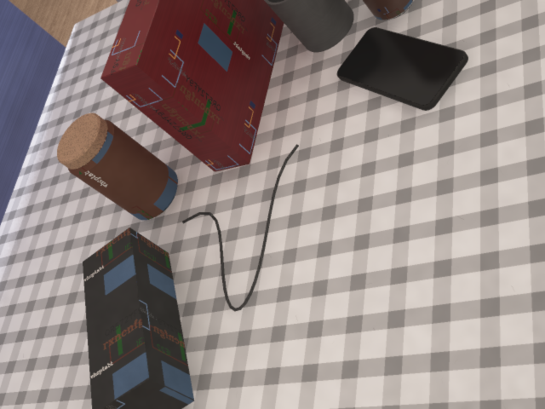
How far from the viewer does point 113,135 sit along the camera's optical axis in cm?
82.5

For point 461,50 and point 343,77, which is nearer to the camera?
point 461,50

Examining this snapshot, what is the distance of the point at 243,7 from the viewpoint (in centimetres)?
87.7

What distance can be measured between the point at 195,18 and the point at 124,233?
241 millimetres

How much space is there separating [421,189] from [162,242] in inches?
12.83

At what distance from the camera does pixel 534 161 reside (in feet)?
2.054

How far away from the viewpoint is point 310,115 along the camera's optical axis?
824 mm

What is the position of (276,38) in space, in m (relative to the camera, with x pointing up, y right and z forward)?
(0.203, 0.005, 0.922)

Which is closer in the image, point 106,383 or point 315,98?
point 106,383

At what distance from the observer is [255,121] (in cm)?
86.4

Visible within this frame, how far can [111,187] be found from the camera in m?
0.844

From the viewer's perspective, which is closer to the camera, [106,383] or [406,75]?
[106,383]

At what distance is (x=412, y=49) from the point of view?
30.22 inches

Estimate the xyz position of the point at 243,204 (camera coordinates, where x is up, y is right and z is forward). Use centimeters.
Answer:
(0.0, -3.1, 81.6)

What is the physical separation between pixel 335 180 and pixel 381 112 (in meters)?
0.085

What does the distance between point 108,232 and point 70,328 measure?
0.420ft

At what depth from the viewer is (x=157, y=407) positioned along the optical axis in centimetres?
70.9
